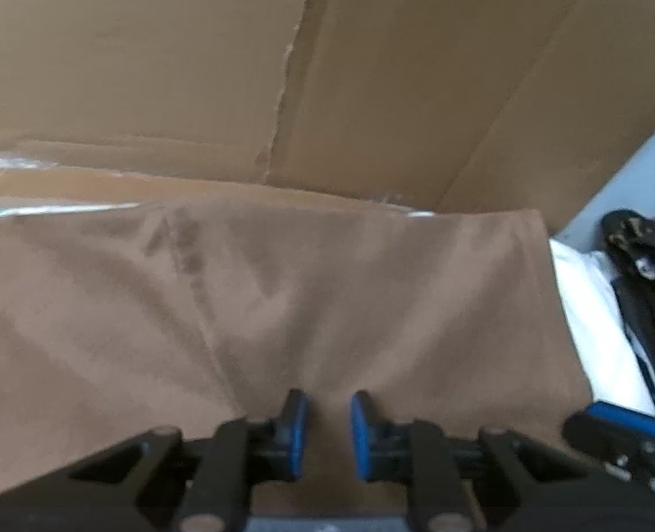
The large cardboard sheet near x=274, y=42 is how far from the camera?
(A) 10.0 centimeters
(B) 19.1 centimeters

(B) 19.1 centimeters

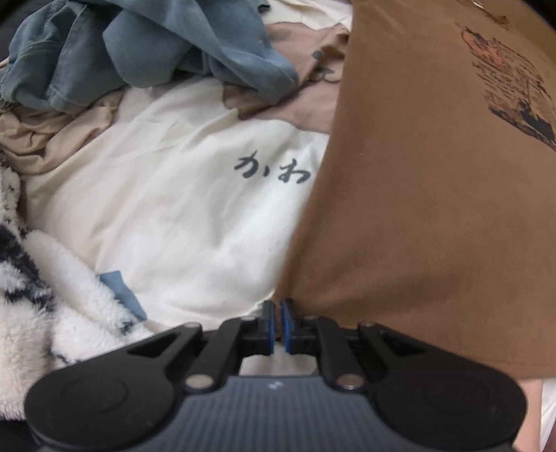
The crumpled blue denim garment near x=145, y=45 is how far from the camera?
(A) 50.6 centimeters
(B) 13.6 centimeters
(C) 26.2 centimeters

(B) 13.6 centimeters

